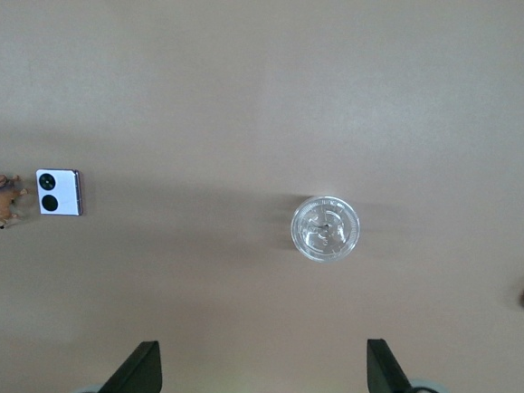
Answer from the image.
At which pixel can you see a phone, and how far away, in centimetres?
(58, 192), 64.4 cm
